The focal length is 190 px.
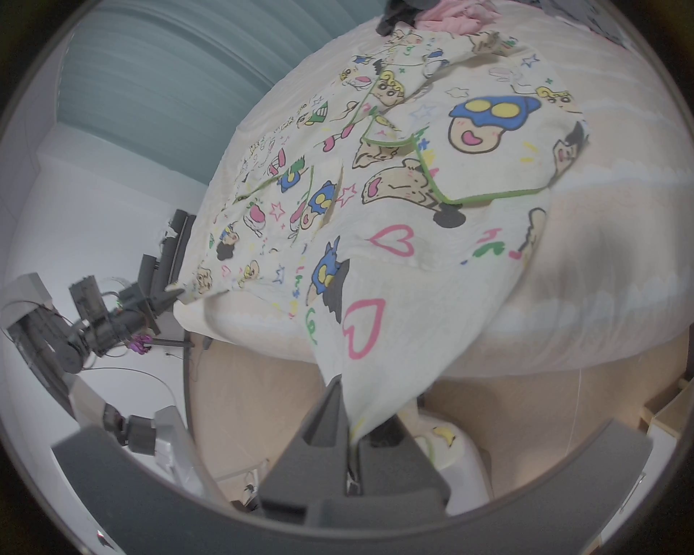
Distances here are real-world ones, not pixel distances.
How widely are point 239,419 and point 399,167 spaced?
1.47 meters

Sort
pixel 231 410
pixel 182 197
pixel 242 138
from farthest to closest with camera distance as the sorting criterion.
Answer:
pixel 182 197 > pixel 231 410 > pixel 242 138

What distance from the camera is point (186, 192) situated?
1.70m

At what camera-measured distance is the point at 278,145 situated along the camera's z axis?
289 millimetres

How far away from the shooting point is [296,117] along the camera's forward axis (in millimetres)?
282

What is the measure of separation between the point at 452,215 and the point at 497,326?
7.3cm

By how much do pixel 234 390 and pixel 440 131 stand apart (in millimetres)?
1488

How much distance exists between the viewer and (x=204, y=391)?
1.36m

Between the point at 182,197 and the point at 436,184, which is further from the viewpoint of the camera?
the point at 182,197

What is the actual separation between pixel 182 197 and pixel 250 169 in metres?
2.28

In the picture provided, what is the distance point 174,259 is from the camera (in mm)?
1618

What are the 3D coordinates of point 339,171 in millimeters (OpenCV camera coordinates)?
(-7, -95, 154)

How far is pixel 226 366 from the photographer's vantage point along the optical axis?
3.764 feet

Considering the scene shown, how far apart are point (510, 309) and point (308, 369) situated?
0.76 metres

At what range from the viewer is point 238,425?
0.92 metres

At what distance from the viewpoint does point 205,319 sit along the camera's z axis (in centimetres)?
35.1

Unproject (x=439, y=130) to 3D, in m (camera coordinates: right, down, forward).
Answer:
(0.056, -0.088, 0.087)

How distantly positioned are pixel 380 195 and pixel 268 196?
0.518 ft

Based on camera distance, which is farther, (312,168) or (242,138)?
(242,138)

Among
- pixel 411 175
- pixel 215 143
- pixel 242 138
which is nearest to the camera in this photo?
pixel 411 175

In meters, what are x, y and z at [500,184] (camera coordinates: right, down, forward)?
(0.073, -0.044, 0.068)

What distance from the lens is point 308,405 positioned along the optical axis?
0.66m

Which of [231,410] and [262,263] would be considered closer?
[262,263]
